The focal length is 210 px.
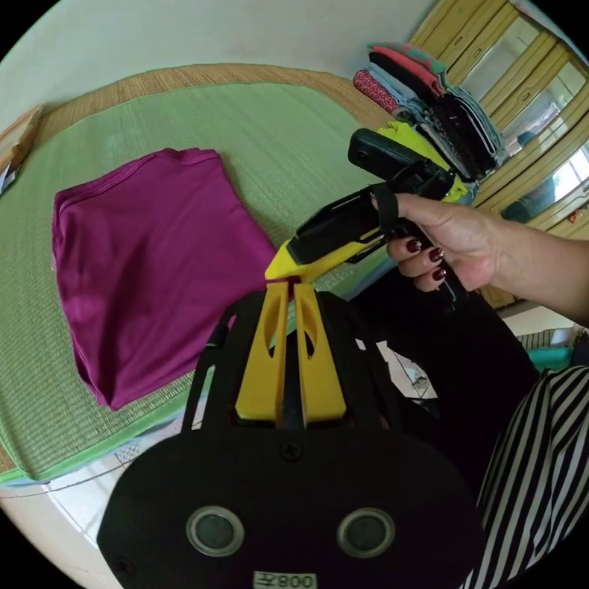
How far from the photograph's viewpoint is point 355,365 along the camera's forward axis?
0.252 ft

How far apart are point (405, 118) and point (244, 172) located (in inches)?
44.05

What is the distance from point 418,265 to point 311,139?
489 millimetres

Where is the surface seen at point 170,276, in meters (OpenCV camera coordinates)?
(-0.158, -0.022, 0.239)

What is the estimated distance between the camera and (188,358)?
212 millimetres

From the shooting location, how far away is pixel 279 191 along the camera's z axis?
1.173 feet

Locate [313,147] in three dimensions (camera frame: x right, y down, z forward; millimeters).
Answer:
(48, -360, 442)

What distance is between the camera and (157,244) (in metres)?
0.247

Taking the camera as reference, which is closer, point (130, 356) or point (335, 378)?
point (335, 378)

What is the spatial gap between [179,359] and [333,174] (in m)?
0.462

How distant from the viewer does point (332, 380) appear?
72 mm

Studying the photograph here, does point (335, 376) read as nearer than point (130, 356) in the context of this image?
Yes

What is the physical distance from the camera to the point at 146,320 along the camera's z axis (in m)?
0.212

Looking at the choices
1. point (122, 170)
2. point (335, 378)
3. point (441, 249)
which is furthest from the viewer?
point (122, 170)

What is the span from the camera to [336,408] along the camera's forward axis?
6.3cm

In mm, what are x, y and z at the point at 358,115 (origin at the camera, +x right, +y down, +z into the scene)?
(269, -738, 652)

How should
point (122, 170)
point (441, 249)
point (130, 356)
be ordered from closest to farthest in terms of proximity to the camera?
point (441, 249) < point (130, 356) < point (122, 170)

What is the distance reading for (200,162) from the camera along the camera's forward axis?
0.309m

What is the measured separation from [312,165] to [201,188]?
0.830 feet

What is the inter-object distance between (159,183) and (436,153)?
3.613 ft

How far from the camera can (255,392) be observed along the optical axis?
0.068 meters

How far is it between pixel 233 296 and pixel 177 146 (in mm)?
346
